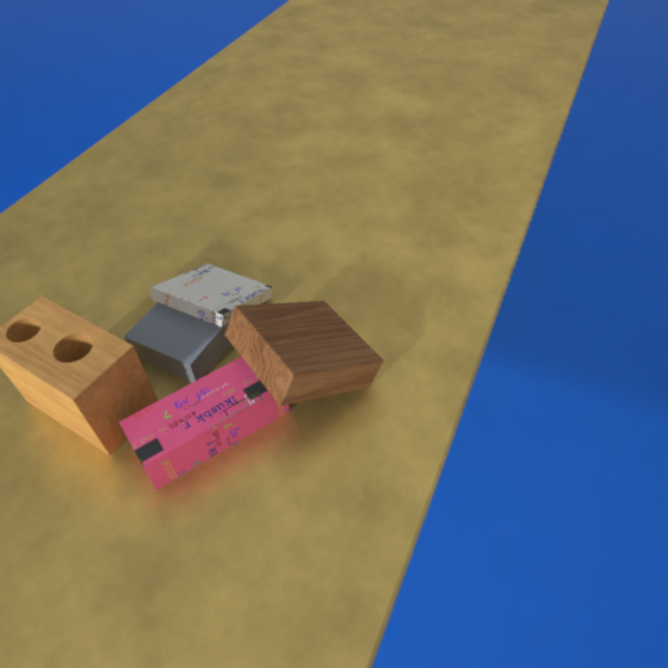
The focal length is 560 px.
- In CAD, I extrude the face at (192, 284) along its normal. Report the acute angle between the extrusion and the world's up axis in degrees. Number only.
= 23
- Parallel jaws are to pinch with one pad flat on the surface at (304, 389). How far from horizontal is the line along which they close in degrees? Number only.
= 0
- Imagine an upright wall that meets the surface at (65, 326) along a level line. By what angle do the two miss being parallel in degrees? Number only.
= 90
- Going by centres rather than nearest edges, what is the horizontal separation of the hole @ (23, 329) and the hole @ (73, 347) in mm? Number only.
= 43
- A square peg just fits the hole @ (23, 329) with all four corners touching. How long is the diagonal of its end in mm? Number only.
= 23
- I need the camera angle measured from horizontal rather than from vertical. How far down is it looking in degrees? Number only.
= 49
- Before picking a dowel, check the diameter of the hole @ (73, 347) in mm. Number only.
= 26
